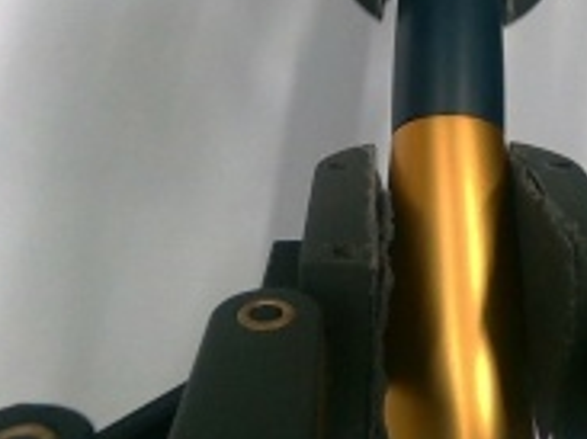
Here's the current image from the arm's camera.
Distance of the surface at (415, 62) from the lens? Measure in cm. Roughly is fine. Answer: 9 centimetres
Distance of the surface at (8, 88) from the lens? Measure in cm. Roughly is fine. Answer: 19 centimetres
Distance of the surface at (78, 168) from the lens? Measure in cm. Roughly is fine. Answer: 18 centimetres
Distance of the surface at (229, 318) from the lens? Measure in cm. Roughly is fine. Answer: 7 centimetres
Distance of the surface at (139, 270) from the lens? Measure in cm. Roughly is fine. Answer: 17 centimetres
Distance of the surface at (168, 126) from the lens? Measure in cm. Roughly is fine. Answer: 18 centimetres
